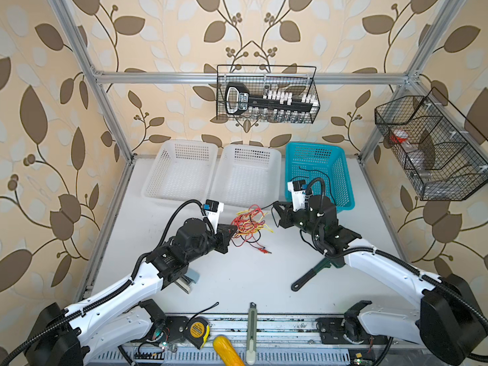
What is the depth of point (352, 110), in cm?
105.9
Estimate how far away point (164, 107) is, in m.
1.045
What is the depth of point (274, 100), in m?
0.842
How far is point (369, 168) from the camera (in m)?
1.230
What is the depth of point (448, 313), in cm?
45.1
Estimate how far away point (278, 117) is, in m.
0.895
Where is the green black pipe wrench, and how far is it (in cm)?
(321, 266), 86.5 cm
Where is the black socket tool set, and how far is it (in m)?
(238, 100), 0.855 m
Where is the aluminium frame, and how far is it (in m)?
(198, 336), 0.712 m
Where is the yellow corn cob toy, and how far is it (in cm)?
(228, 355), 68.1 cm
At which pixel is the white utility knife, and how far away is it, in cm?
(252, 312), 77.9 cm
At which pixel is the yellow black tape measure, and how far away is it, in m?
(197, 330), 0.724 m
